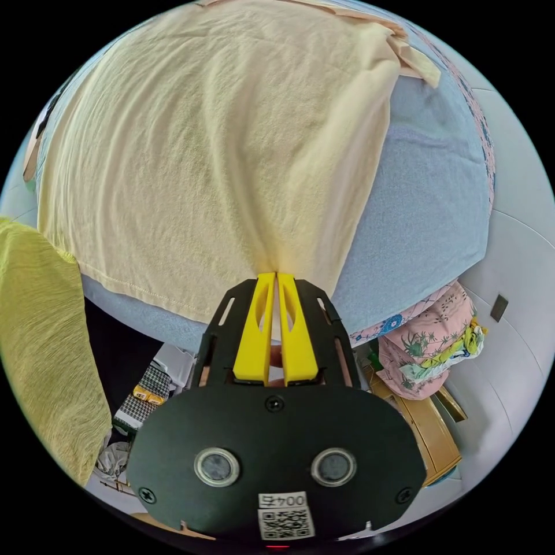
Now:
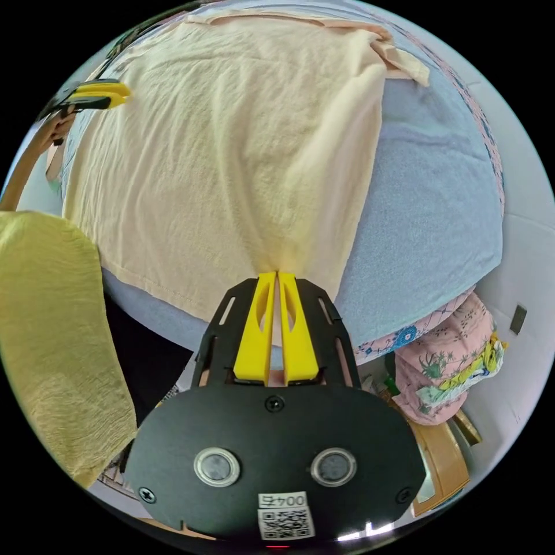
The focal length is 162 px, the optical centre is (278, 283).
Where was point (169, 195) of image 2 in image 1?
[153, 194]
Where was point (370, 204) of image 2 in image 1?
[370, 206]
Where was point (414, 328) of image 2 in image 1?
[399, 316]
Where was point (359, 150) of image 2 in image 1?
[365, 150]
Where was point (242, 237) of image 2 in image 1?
[241, 240]
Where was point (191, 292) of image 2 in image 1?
[187, 297]
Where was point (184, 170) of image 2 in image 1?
[171, 165]
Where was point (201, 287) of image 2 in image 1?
[198, 292]
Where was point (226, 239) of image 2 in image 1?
[224, 243]
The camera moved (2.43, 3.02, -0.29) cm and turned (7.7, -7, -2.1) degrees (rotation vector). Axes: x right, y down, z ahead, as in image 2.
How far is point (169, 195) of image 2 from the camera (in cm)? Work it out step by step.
Same point in image 1: (153, 194)
Lens distortion: too large to triangulate
Depth ≈ 16.5 cm
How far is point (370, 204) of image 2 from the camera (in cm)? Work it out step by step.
Same point in image 1: (370, 206)
Lens distortion: too large to triangulate
Depth ≈ 17.3 cm
